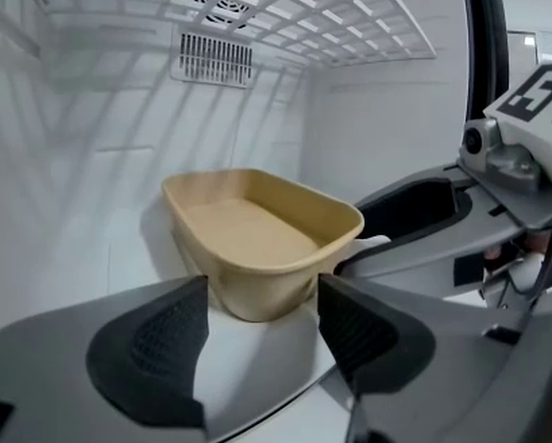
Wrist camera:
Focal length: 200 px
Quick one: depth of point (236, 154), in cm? 24.3 cm.
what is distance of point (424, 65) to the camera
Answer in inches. 6.4 in.
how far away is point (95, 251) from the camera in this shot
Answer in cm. 17.7 cm.
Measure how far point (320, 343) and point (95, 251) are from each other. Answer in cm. 23.1 cm.
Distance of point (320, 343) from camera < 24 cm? Yes.
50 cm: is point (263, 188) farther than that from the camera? No.
